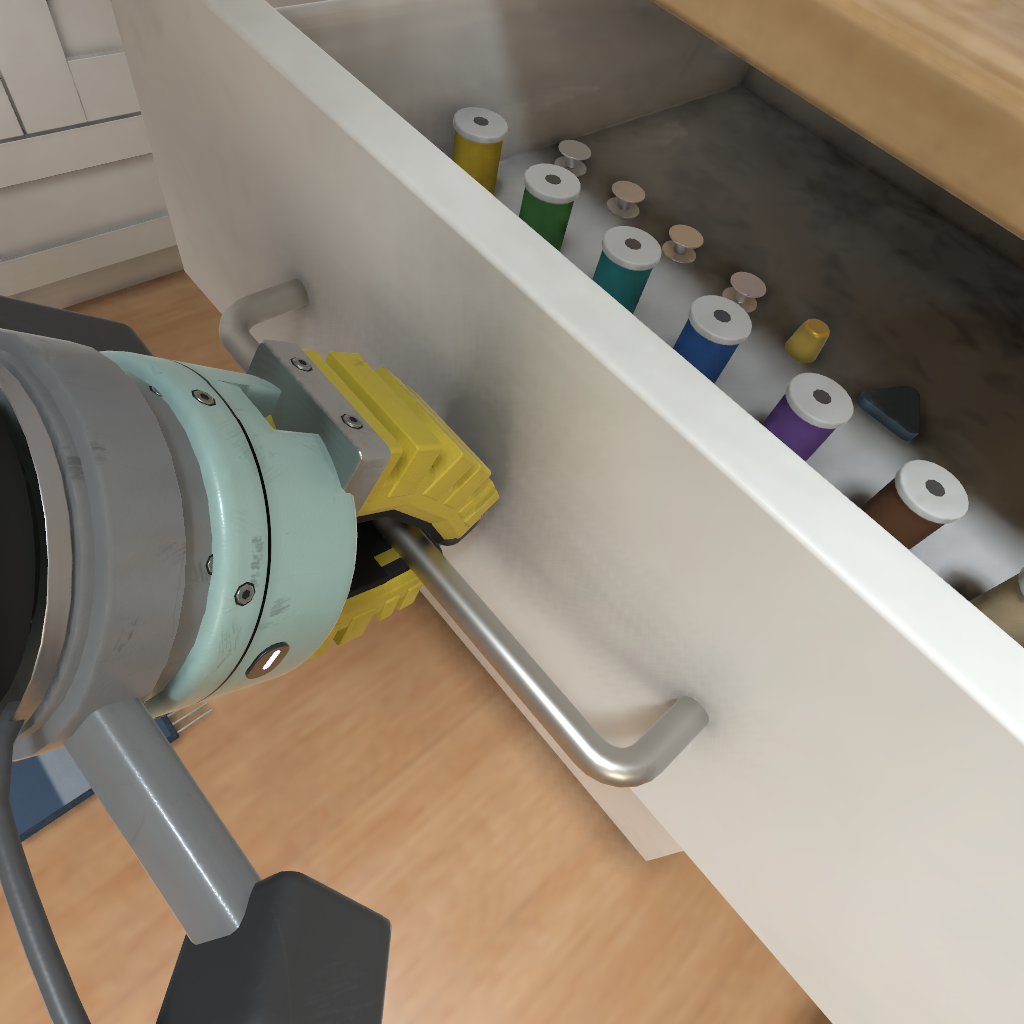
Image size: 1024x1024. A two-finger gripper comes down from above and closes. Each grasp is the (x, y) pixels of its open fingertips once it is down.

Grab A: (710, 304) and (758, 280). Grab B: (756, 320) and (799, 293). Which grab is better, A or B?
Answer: A

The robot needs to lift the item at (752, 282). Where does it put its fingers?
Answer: [[706, 279], [774, 313]]

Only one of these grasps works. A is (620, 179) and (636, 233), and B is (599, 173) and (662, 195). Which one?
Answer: A

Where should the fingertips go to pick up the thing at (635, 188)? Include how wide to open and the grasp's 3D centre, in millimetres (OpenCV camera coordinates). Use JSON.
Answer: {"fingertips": [[591, 193], [656, 215]], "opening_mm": 42, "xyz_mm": [67, -186, 402]}

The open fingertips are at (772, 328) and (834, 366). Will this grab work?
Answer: Yes

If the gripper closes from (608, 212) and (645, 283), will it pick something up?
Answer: No

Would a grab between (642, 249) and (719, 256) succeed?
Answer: Yes

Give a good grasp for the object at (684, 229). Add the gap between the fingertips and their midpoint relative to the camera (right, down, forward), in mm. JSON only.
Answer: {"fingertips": [[646, 235], [713, 263]], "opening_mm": 42, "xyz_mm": [98, -153, 388]}

